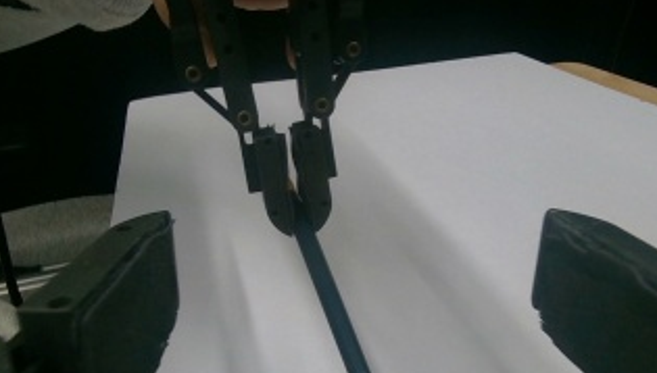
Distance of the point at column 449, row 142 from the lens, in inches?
15.0 in
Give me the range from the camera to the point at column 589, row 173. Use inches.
13.1 in
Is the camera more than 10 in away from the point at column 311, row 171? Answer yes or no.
no
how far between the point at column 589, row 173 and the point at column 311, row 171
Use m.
0.255 m
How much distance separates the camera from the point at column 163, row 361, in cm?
19.2 cm
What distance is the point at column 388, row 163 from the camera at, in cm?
35.1 cm
